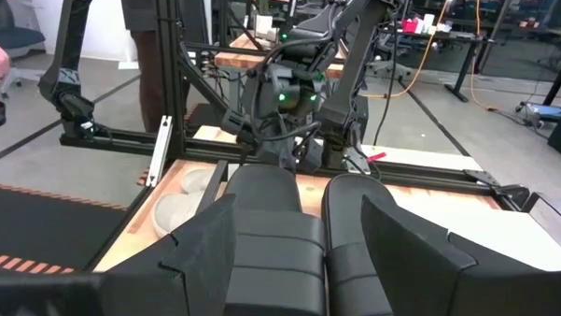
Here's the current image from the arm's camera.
<question>i need the depth for the spot at pixel (293, 242)
Roughly is fine. Tell me briefly.</question>
<answer>Roughly 228 millimeters.</answer>
<question>depth from camera for the spot at pixel (290, 296)
Roughly is fine. Tell me briefly.</question>
<answer>Close to 198 millimeters.</answer>
<question>distance from camera to the spot at pixel (386, 32)? Roughly is fine. Answer in a sentence.</question>
<answer>I'd estimate 583 millimeters.</answer>
<question>Estimate how far the spot at pixel (157, 217) lies from the spot at pixel (468, 236) in the physical scene. Roughly is fine. Tell me briefly.</question>
<answer>About 445 millimeters, straight-line.</answer>
<question>How far from the camera would you say the spot at pixel (468, 236) is? Roughly is fine. Answer in a sentence.</question>
<answer>It's about 349 millimeters away.</answer>
